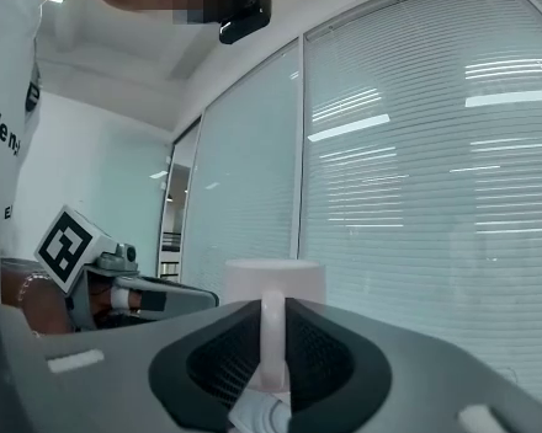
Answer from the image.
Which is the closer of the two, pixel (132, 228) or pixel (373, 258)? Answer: Pixel (373, 258).
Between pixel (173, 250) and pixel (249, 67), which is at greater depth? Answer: Pixel (173, 250).
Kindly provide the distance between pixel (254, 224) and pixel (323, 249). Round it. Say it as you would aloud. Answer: Forty centimetres.
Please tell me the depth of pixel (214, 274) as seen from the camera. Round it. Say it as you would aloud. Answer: One hundred fourteen centimetres.
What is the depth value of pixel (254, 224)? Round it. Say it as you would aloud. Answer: Ninety-two centimetres.
